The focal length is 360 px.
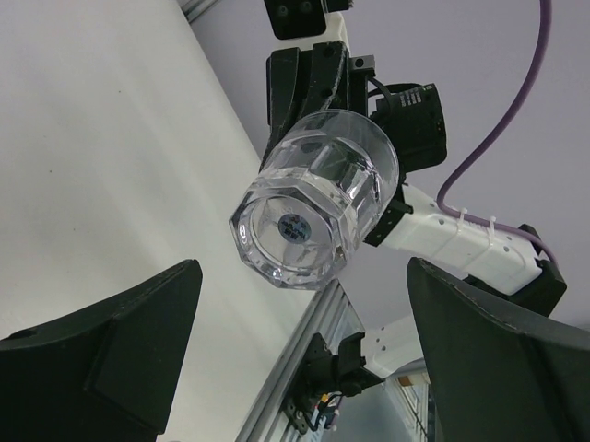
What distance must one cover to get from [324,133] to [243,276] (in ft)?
1.634

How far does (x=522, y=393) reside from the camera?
0.069m

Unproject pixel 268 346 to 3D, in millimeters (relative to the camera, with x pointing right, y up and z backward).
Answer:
(-54, -216, -621)

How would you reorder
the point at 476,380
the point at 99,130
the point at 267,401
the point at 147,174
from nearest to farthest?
the point at 476,380, the point at 99,130, the point at 147,174, the point at 267,401

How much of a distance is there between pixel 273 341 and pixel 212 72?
57.5 cm

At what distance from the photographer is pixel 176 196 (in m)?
0.555

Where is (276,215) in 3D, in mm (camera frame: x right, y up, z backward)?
(-9, 2, -138)

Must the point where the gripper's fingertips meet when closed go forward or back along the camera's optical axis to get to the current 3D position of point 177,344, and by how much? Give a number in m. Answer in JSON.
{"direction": "back", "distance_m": 0.024}

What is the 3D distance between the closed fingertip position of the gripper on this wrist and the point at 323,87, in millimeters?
134

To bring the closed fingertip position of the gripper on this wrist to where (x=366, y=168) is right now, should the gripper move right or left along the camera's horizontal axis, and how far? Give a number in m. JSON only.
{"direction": "right", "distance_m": 0.028}

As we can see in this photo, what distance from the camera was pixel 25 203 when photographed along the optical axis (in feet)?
1.201

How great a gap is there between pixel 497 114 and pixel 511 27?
0.152 meters

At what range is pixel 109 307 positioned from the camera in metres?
0.095

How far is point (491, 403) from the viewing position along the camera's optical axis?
81mm

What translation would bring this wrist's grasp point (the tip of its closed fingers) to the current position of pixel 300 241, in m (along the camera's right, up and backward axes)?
(0.000, 0.011, 0.009)

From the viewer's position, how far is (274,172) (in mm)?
145

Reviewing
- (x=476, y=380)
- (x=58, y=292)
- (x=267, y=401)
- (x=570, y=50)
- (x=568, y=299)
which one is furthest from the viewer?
(x=568, y=299)

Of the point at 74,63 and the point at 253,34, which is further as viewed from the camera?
the point at 253,34

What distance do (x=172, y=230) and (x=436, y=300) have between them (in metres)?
0.469

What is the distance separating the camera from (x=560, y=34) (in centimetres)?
62.4

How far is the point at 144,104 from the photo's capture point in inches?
22.30

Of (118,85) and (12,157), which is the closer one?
(12,157)

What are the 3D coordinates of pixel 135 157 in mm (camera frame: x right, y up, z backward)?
(-234, 91, -513)

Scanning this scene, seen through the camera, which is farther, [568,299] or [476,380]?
[568,299]

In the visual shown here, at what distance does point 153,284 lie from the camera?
0.114 meters

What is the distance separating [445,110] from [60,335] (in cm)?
77.6

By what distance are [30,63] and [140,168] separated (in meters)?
0.171
